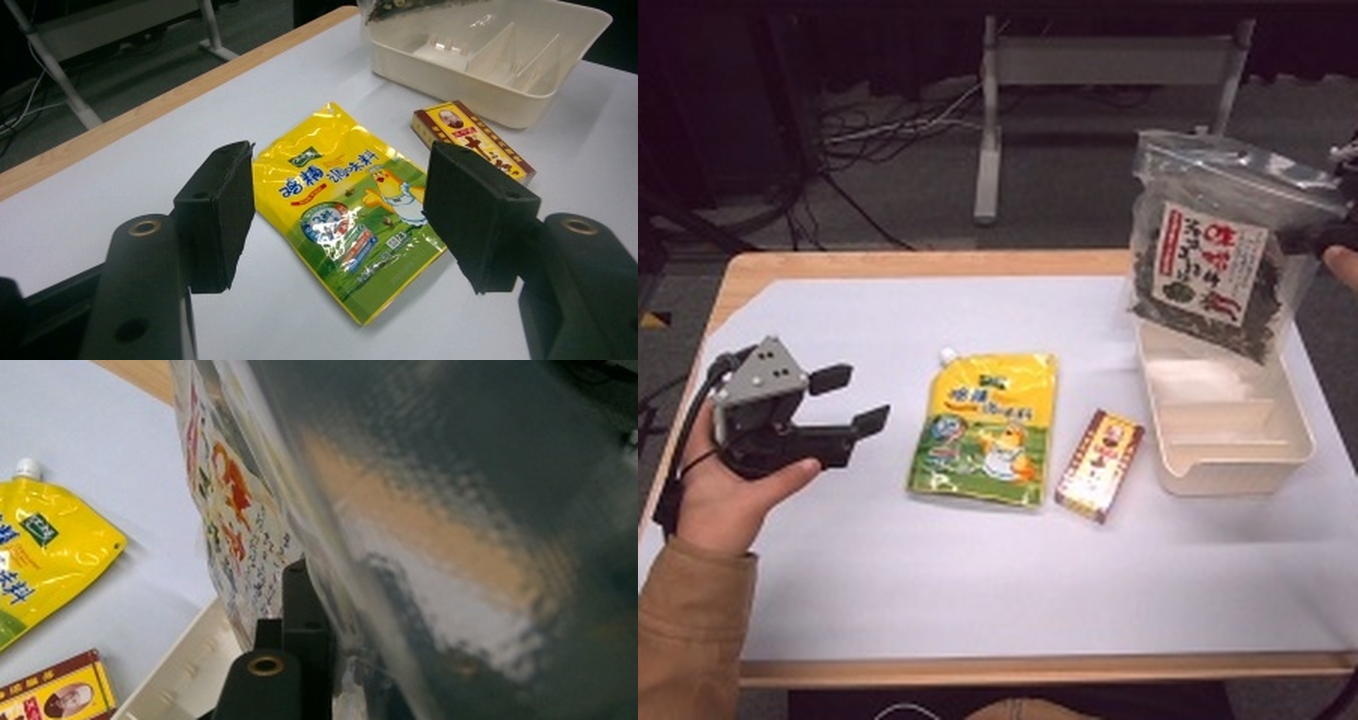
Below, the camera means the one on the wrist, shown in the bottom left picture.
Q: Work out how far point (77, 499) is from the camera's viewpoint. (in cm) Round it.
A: 39
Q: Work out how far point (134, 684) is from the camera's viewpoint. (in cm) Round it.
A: 32
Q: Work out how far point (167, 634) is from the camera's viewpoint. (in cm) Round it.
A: 35
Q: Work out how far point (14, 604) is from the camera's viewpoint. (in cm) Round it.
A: 33
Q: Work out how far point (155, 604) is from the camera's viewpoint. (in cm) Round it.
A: 36
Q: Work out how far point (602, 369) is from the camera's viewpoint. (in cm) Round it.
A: 180
